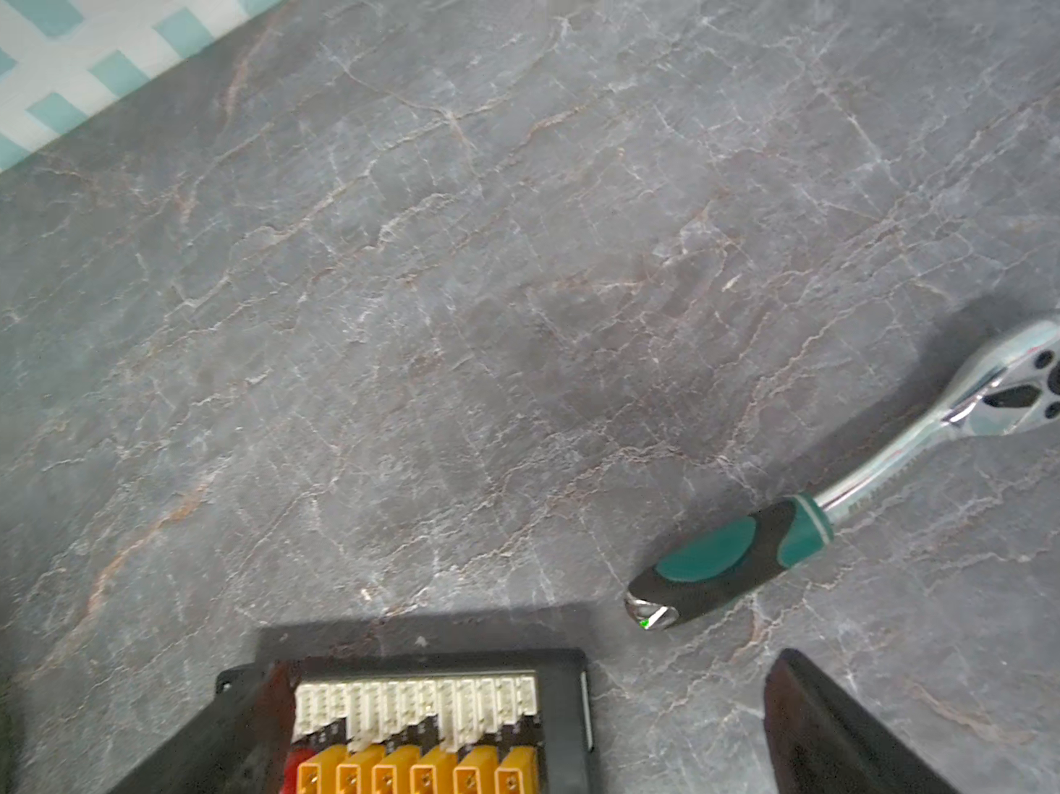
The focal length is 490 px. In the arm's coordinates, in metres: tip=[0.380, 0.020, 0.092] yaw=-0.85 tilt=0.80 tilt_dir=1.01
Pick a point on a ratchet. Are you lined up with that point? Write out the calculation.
Ratchet: pixel (1037, 372)
Where the gripper would land if it went straight down: (588, 647)
Error right in the image ≈ 0.133 m
Error up in the image ≈ 0.074 m
Image right, in the arm's axes = (cos(yaw), sin(yaw)) = (cos(-0.85), sin(-0.85)) = (0.660, -0.751)
Image up, in the arm's axes = (-sin(yaw), cos(yaw)) = (0.751, 0.660)
Move = error right × image right + error up × image up = 0.133 × (0.660, -0.751) + 0.074 × (0.751, 0.660) = (0.143, -0.051) m
Target = tip + move = (0.380, 0.020) + (0.143, -0.051) = (0.523, -0.031) m
Distance to move = √(0.143² + (-0.051)²) = 0.152 m
Lined up (within 0.02 m)? 0.152 ≥ 0.02, so no
